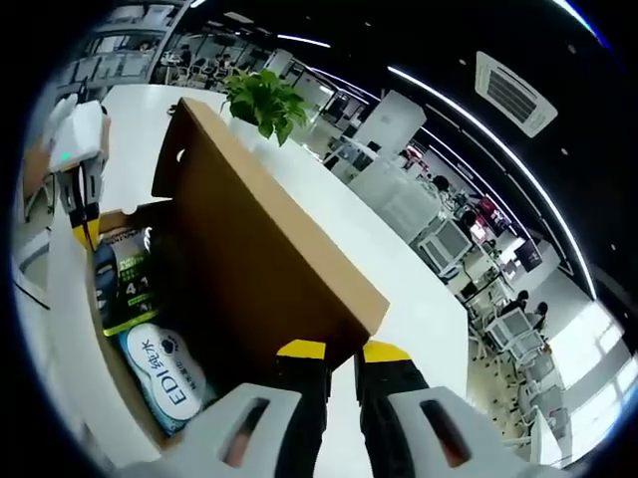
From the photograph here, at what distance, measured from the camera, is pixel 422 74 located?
250.3cm

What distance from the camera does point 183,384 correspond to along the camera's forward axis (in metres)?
0.131

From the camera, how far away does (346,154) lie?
4.075 metres

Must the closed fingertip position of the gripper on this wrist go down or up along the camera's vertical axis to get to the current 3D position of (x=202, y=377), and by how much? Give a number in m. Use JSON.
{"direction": "down", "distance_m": 0.086}

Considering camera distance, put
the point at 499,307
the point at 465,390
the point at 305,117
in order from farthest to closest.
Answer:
the point at 499,307, the point at 305,117, the point at 465,390

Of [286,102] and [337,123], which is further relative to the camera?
[337,123]

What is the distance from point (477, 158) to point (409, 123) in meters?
2.073

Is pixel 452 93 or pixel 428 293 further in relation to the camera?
pixel 452 93

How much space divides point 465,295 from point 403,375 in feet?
13.140

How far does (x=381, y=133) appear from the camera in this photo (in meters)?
5.044

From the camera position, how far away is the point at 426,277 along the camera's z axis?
0.859m

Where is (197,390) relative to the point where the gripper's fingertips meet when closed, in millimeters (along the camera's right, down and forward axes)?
(-151, 94, 9)

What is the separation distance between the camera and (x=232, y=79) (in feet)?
1.634

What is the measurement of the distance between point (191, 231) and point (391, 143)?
586.0 centimetres

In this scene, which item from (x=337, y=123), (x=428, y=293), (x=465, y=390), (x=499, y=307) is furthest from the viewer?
(x=337, y=123)

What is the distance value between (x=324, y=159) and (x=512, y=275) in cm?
404.3

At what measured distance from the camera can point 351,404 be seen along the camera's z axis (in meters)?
0.279

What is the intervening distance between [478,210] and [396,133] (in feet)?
11.085

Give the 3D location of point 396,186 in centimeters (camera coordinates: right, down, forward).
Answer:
(32.0, -30.1, 106.4)

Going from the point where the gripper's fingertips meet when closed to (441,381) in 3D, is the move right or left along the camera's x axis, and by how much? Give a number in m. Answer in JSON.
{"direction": "right", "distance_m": 0.274}

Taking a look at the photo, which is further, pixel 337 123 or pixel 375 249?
pixel 337 123

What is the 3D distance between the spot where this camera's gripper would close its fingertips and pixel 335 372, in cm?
25.5

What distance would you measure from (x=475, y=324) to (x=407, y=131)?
4924mm

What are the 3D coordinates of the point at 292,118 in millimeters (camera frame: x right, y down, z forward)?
(-151, -432, 623)

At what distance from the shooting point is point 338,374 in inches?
12.41

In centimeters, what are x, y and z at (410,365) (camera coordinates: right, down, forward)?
(3.1, 5.1, 7.3)

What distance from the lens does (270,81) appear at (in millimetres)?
510
